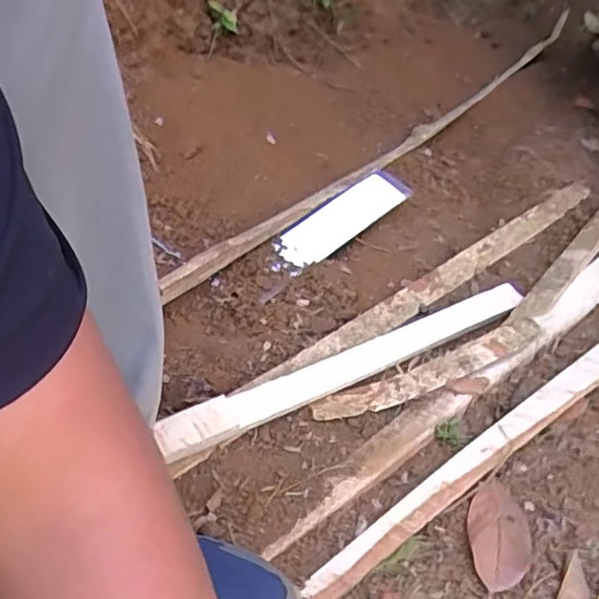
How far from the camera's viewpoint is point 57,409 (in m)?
0.206

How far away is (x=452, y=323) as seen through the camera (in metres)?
0.779

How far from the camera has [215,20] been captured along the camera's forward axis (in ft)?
3.317

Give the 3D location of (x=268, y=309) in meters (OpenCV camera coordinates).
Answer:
(-0.041, 0.015, 0.773)

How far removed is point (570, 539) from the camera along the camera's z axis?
1.866 feet

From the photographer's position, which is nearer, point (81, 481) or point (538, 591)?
point (81, 481)

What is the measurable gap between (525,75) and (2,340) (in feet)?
4.540

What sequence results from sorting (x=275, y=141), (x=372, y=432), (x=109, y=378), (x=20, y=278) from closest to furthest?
1. (x=20, y=278)
2. (x=109, y=378)
3. (x=372, y=432)
4. (x=275, y=141)

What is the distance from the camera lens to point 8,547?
8.32 inches

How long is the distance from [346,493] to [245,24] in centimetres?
81.9

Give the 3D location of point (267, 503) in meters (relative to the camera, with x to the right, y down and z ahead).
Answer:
(-0.032, 0.203, 0.578)

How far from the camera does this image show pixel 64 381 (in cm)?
21.0

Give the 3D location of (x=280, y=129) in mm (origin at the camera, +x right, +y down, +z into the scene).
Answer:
(-31, -269, 999)

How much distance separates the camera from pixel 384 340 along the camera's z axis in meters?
0.752

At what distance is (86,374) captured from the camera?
222mm

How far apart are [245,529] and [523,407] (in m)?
0.342

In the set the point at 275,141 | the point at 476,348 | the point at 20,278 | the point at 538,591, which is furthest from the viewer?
the point at 275,141

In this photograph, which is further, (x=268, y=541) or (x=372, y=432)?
(x=372, y=432)

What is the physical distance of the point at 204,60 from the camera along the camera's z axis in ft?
3.327

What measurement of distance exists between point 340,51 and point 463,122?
0.277 meters

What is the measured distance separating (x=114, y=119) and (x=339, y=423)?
446 mm

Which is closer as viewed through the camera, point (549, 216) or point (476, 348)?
point (476, 348)

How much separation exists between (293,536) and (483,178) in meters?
0.767
